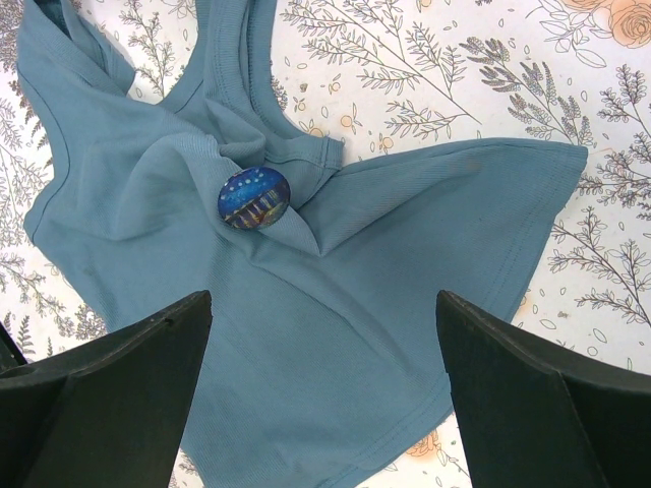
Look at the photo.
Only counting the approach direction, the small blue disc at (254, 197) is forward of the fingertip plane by 9.0 centimetres.
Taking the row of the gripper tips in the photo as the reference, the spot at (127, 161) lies above it.
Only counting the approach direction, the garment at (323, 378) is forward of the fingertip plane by 3.5 centimetres.
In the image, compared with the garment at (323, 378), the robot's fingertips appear higher.
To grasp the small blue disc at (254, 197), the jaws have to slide left.
